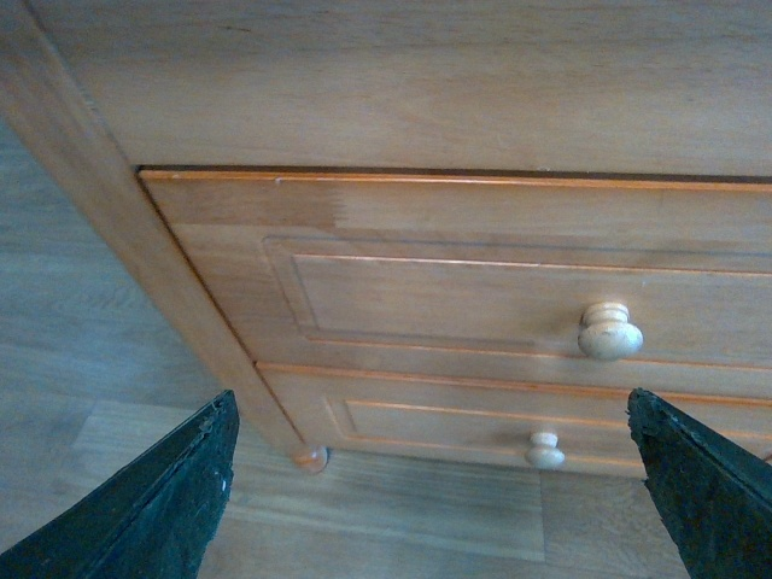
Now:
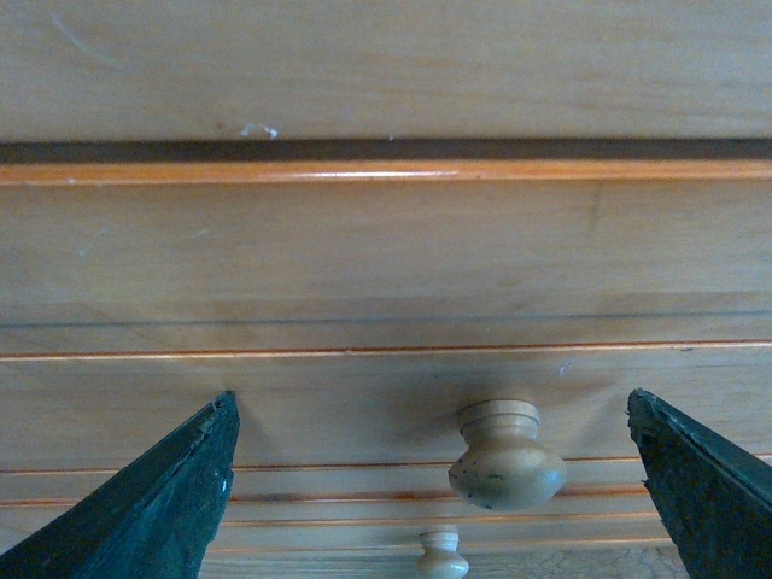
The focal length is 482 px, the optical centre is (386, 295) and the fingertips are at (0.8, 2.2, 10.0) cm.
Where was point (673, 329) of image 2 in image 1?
[702, 261]
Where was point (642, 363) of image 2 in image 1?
[686, 282]
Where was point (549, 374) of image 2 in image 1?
[636, 285]
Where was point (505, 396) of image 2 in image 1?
[610, 299]
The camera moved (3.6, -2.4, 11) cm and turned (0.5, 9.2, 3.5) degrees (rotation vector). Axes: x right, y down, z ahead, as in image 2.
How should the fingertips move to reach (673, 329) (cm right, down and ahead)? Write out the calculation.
Same point in image 1: (702, 261)
Lens distortion: small
Without the rotation = (702, 261) rotated by (-0.5, -9.2, -3.5) degrees = (599, 253)
Shift in y = 253 - 329 = -76 px
Pixels from centre = 253 - 295 = -42 px
Depth = (focal length * move down - pixels from centre * move ahead) / shift = (482 * (-2.4) - (-42) * 11) / (-76) = (-1156.8 - (-462)) / (-76) = -694.8 / (-76) = 9.1 cm
Right of the camera = (x - centre x) * depth / focal length = (673 - 386) * 9.1 / 482 = 5.4 cm
Down from the camera = (y - centre y) * depth / focal length = (329 - 295) * 9.1 / 482 = 0.6 cm
Offset = (right, down, depth) - fingertips = (5.4, 0.6, 9.1) - (0.8, 2.2, 10.0) = (4.6, -1.6, -0.9) cm
Is that point where the fingertips would close? no
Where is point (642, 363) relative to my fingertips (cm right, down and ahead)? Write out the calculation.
Same point in image 1: (686, 282)
Lens distortion: small
Without the rotation = (686, 282) rotated by (-0.5, -9.2, -3.5) degrees = (586, 272)
Shift in y = 272 - 363 = -91 px
Pixels from centre = 272 - 295 = -23 px
Depth = (focal length * move down - pixels from centre * move ahead) / shift = (482 * (-2.4) - (-23) * 11) / (-91) = (-1156.8 - (-253)) / (-91) = -903.8 / (-91) = 9.9 cm
Right of the camera = (x - centre x) * depth / focal length = (642 - 386) * 9.9 / 482 = 5.3 cm
Down from the camera = (y - centre y) * depth / focal length = (363 - 295) * 9.9 / 482 = 1.4 cm
Offset = (right, down, depth) - fingertips = (5.3, 1.4, 9.9) - (0.8, 2.2, 10.0) = (4.5, -0.8, -0.1) cm
Is that point where the fingertips would close? maybe
